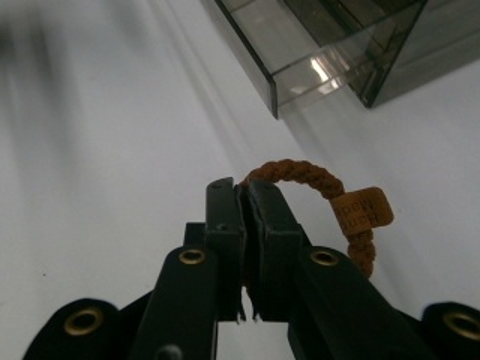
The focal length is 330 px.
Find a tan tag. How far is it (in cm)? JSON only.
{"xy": [362, 210], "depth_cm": 8.9}
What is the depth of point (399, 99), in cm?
19.7
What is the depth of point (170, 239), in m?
0.188
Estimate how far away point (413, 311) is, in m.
0.154
